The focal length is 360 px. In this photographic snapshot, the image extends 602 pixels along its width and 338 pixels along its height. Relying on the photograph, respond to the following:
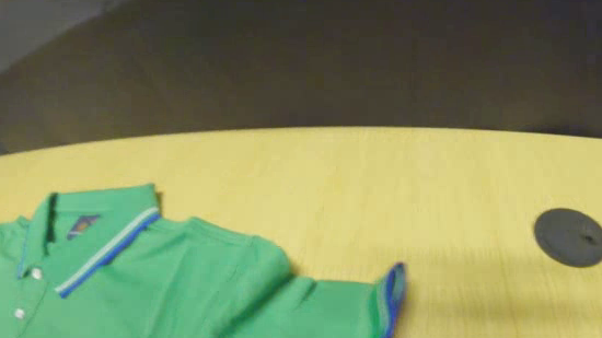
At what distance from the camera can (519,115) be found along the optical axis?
26.7 cm

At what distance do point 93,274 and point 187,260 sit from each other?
0.081 meters

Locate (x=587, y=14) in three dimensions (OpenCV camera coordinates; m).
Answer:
(0.203, -0.149, 0.174)

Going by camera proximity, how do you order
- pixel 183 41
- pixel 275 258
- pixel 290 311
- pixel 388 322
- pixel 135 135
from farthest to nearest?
pixel 135 135 > pixel 183 41 > pixel 275 258 > pixel 290 311 > pixel 388 322

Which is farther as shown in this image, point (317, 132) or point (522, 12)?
point (317, 132)

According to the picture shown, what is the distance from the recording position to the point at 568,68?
21.5 cm

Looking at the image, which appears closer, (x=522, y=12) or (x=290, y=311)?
(x=290, y=311)

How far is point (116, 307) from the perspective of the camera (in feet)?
0.580

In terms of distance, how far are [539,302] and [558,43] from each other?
0.223 m

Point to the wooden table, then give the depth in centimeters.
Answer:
(553,335), 11.3 centimeters

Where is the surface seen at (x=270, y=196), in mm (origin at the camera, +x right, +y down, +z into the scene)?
(-22, 22, 251)

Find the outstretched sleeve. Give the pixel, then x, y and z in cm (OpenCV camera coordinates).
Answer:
(386, 324), at (3.6, 7.9, 13.9)

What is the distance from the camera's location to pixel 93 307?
179 millimetres

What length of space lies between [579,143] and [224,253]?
1.034ft

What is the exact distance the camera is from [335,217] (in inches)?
8.65

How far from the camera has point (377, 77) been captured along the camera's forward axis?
11.08 inches

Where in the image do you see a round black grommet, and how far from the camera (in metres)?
(570,237), 0.161 metres

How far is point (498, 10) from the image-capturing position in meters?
0.203

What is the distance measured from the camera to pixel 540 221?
0.178 metres

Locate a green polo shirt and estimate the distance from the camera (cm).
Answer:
(115, 324), 16.6 cm

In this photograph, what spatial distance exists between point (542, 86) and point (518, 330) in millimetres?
231
